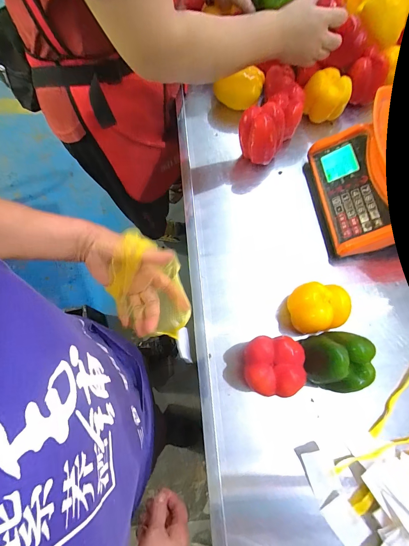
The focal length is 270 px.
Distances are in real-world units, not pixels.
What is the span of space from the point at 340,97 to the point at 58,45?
0.53 m

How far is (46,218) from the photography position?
356 mm

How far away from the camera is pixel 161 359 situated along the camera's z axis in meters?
1.22

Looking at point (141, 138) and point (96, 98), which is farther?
point (141, 138)

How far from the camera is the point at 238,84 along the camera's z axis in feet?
1.87

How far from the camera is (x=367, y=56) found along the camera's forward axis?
0.56 m

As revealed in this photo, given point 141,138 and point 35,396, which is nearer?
point 35,396

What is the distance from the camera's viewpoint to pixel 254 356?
374 mm

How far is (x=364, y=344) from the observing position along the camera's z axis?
352 millimetres

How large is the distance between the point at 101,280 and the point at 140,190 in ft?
1.35

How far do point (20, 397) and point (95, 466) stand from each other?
0.08 meters

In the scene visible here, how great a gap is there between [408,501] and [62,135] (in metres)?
0.85

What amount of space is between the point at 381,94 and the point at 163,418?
122.5cm

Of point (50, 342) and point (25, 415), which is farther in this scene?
point (50, 342)

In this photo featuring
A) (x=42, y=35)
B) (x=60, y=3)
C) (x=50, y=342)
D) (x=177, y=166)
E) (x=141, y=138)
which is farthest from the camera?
(x=177, y=166)

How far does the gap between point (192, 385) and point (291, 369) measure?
94.9cm

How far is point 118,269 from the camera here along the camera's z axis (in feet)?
1.23

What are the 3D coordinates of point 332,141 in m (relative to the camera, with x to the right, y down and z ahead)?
(0.246, -0.252, 0.515)

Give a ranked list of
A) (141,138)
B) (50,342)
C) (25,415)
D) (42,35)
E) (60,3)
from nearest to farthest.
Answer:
1. (25,415)
2. (50,342)
3. (60,3)
4. (42,35)
5. (141,138)

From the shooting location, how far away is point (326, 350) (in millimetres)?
364

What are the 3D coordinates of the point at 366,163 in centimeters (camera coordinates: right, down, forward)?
(28.8, -19.6, 47.9)

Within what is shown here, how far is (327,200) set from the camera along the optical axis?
0.51 meters

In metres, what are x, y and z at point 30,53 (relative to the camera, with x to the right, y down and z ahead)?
(-0.302, -0.380, 0.466)
